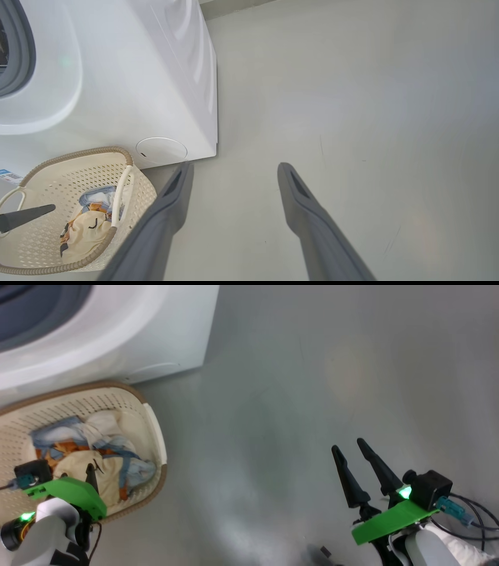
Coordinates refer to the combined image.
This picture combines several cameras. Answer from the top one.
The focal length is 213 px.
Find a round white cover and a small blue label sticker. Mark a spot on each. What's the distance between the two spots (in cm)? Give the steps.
Round white cover: at (162, 149), depth ~ 46.8 cm
Small blue label sticker: at (4, 174), depth ~ 51.7 cm
Gap across the image ~ 43.0 cm
Depth gap = 51.7 - 46.8 = 4.9 cm
Straight-line distance = sqrt(gap across the image**2 + depth gap**2) = sqrt(43.0**2 + 4.9**2) = 43.3 cm
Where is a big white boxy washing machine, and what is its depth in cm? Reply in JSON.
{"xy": [125, 86], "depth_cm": 32.6}
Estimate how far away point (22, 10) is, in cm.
24.8
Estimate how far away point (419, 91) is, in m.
0.462
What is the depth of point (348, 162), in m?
0.416
